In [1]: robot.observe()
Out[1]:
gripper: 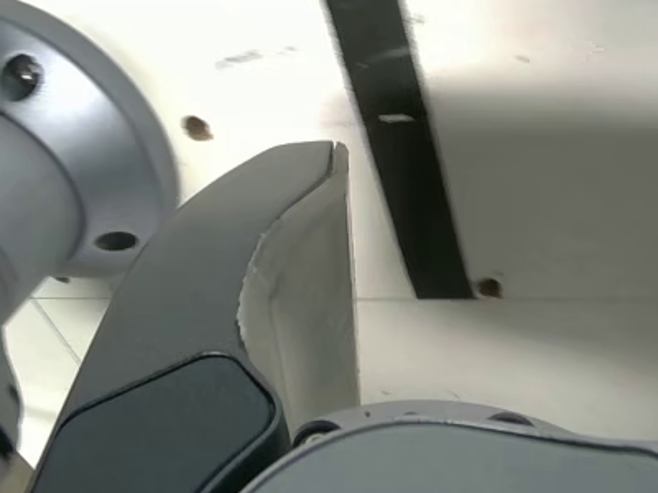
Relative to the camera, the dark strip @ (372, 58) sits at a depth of sixteen centimetres.
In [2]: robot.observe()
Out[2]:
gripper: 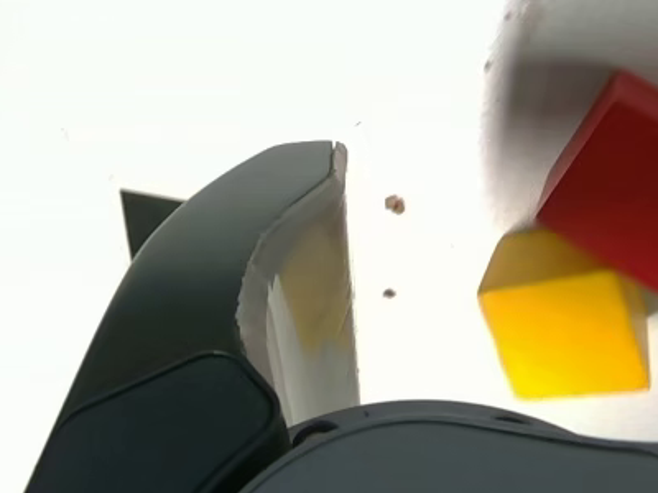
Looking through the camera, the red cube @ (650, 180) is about sixteen centimetres away.
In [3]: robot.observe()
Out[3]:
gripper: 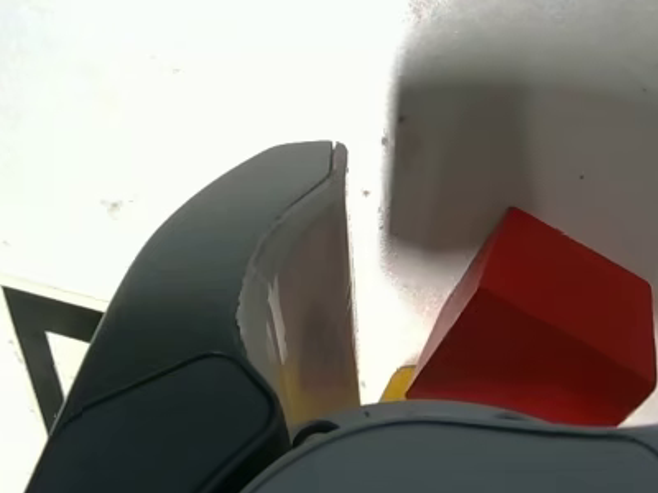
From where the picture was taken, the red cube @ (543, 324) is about thirteen centimetres away.
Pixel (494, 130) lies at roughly fifteen centimetres from the camera.
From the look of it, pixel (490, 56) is fifteen centimetres from the camera.
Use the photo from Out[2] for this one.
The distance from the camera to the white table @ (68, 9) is twenty-six centimetres.
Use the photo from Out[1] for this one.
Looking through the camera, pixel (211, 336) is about eight centimetres away.
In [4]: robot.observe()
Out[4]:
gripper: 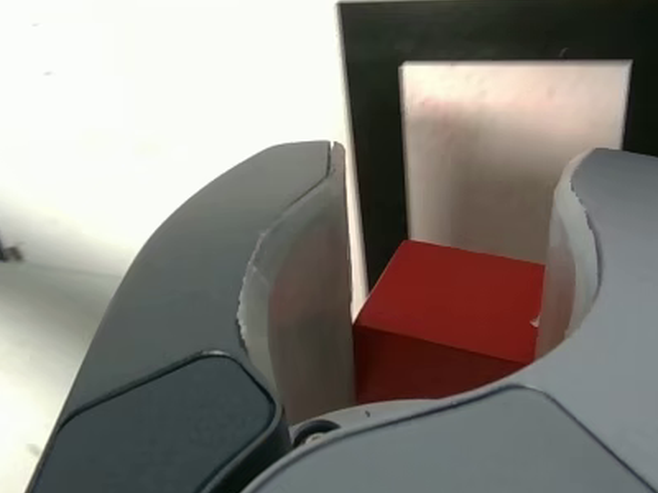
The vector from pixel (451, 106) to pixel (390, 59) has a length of two centimetres.
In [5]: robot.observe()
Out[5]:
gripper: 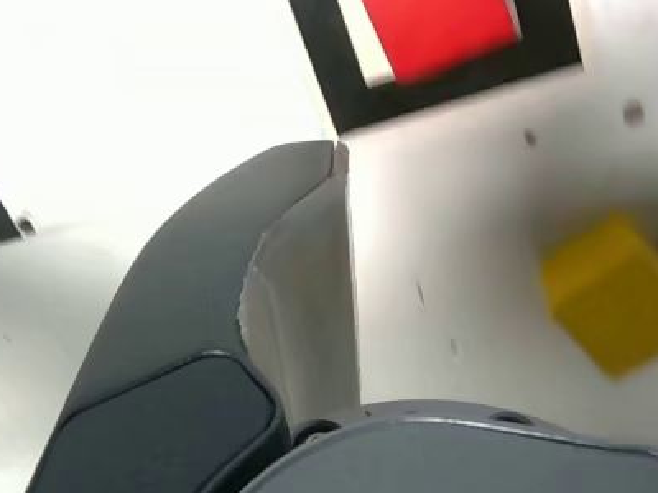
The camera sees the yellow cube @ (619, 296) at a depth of twenty-three centimetres.
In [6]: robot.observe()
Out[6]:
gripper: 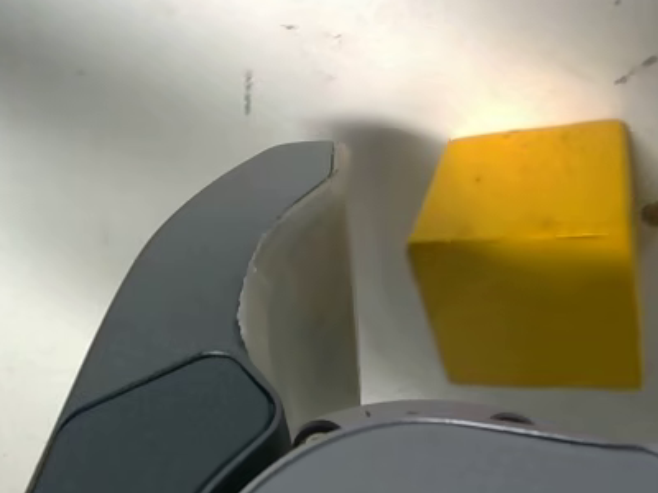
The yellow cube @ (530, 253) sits eleven centimetres from the camera.
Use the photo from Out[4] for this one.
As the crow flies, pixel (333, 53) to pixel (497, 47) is five centimetres.
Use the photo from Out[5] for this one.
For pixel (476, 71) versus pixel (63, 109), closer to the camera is pixel (476, 71).
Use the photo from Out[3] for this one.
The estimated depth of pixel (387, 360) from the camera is twenty centimetres.
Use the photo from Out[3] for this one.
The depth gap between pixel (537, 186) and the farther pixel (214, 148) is three centimetres.
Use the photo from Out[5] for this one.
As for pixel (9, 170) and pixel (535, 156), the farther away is pixel (9, 170).
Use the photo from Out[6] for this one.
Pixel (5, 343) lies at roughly thirty centimetres from the camera.
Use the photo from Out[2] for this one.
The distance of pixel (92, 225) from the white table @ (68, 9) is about ten centimetres.
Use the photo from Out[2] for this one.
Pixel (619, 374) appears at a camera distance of nineteen centimetres.
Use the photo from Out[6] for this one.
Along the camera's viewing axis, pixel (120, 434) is seven centimetres out.
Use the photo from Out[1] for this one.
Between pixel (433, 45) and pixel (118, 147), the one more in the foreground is pixel (433, 45).
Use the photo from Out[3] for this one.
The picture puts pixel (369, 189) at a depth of eighteen centimetres.
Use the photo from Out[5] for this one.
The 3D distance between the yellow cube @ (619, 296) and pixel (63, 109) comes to twenty-four centimetres.
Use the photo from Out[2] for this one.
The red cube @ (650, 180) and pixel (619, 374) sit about six centimetres from each other.
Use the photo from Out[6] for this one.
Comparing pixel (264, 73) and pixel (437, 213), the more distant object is pixel (264, 73).
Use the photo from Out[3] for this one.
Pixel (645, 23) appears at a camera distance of thirteen centimetres.
